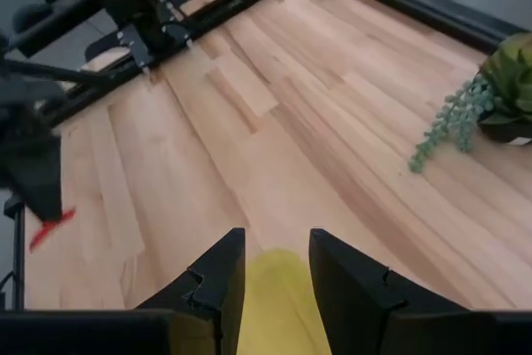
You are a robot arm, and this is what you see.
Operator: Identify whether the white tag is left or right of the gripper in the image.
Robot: right
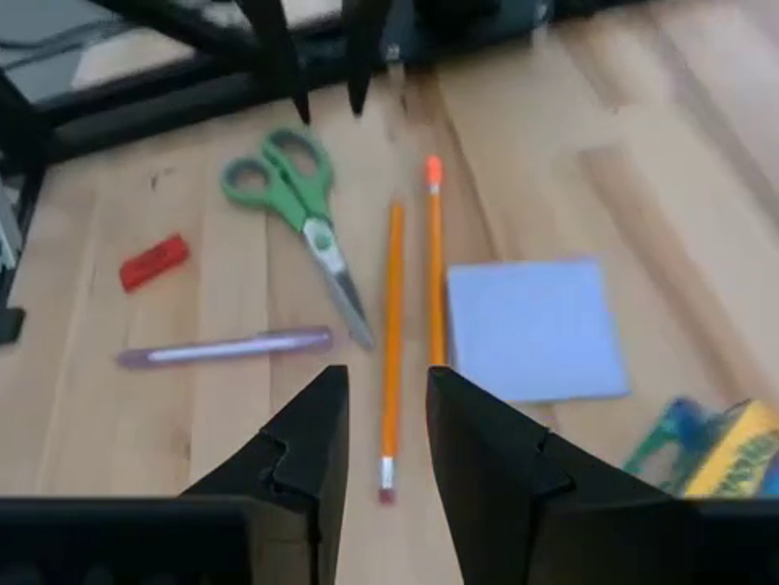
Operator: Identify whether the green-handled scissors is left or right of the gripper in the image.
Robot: left
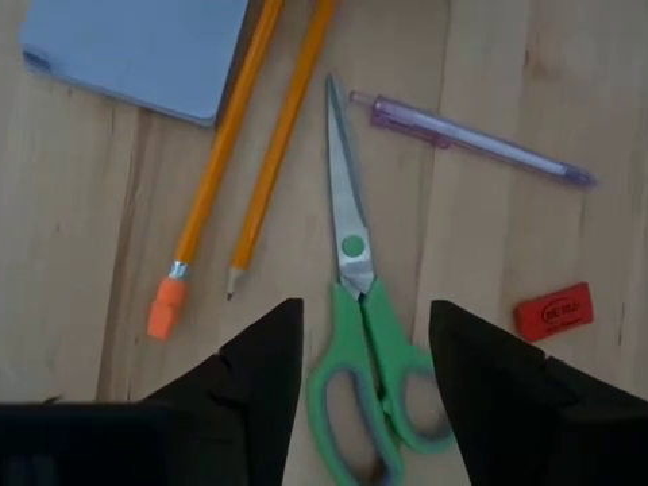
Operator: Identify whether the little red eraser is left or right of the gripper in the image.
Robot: right
